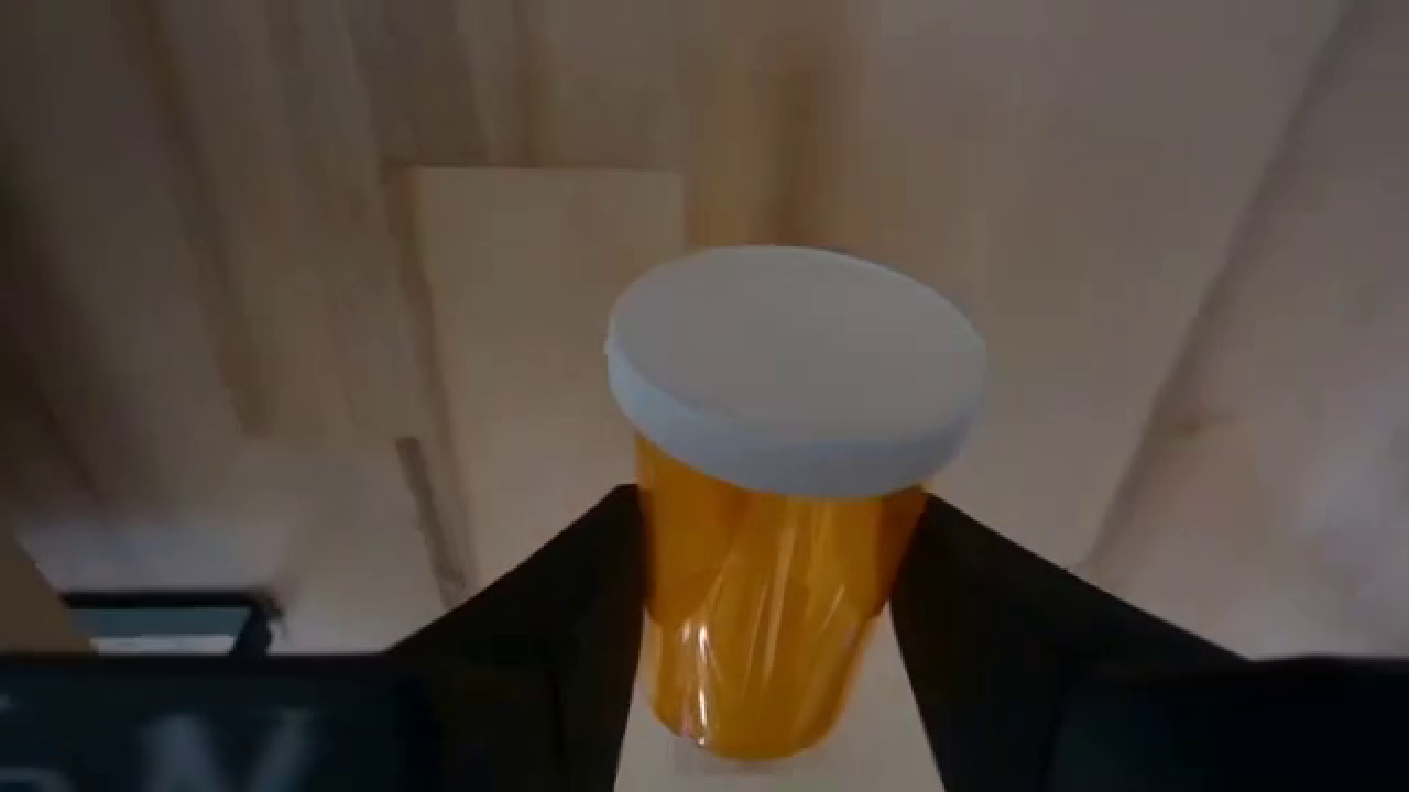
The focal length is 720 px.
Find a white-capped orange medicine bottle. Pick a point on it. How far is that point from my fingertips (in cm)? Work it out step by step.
Where the fingertips would meet: at (775, 527), depth ≈ 11.0 cm
White-capped orange medicine bottle: at (795, 361), depth ≈ 7.8 cm
Ahead = object depth − fingertip depth = 7.8 − 11.0 = -3.2 cm
Right of the fingertips ≈ -0.1 cm
Down from the fingertips ≈ -2.4 cm
Total distance = √(ahead² + right² + down²) = √((-3.2)² + (-0.1)² + (-2.4)²) = 4.0 cm
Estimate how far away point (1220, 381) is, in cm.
14.0
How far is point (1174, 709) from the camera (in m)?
0.050
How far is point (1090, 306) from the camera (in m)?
0.128
